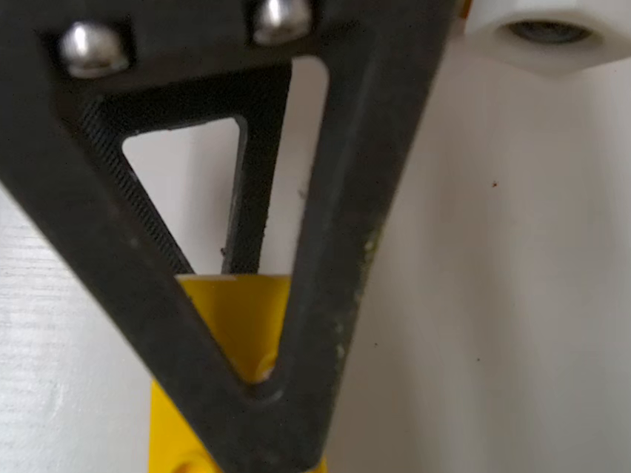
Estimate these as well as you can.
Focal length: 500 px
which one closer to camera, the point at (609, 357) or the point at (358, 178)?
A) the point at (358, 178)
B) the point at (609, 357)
A
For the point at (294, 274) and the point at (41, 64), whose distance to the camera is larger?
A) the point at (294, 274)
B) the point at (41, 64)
A
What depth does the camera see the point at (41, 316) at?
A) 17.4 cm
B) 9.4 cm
A
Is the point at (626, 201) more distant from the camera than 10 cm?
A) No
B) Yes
B
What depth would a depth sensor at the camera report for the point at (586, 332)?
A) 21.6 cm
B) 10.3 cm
A
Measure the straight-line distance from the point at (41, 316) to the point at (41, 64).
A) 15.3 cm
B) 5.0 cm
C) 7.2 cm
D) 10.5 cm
A
